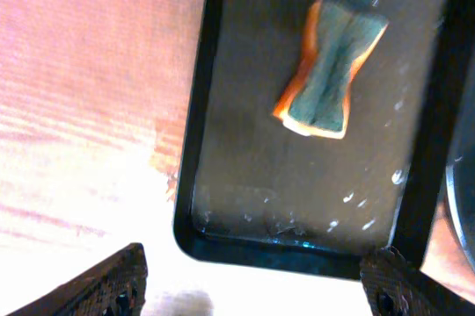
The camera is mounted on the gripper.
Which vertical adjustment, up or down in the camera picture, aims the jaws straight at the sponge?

It has to go up to point at the sponge.

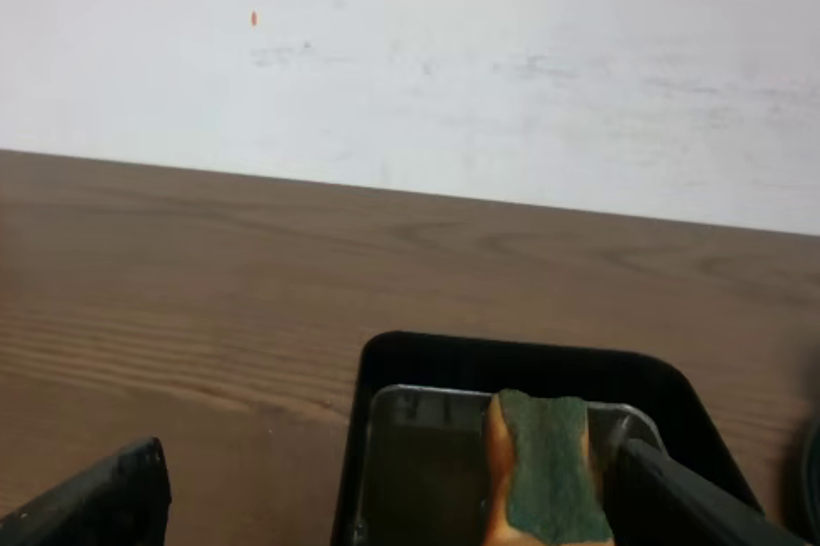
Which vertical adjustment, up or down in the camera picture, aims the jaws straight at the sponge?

It has to go down to point at the sponge.

